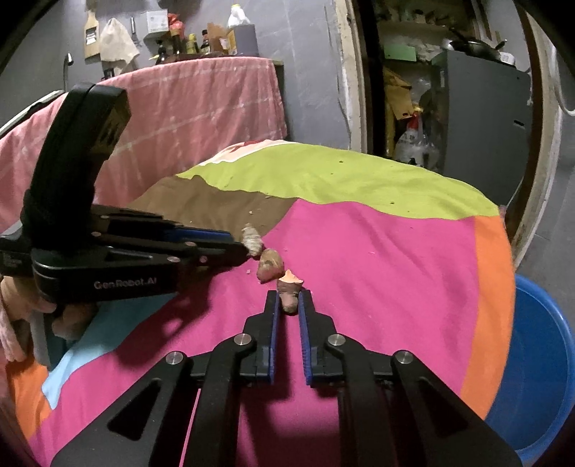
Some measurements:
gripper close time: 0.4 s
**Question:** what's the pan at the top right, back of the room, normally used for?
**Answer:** Cooking food

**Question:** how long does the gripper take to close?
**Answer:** The gripper takes 0.4 s to close.

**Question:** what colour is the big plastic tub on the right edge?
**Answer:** Blue

**Question:** quick q: the spot at [289, 289] under 5.2 centimetres from the cam?
**Answer:** No.

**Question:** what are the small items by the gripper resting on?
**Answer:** They're on a multicoloured cloth with a large pink area.

**Question:** Which of the spot at pixel [358, 283] and the spot at pixel [440, 171] is the camera farther from?
**Answer:** Given the spot at pixel [358, 283] and the spot at pixel [440, 171], the farther one from the lens is the spot at pixel [440, 171].

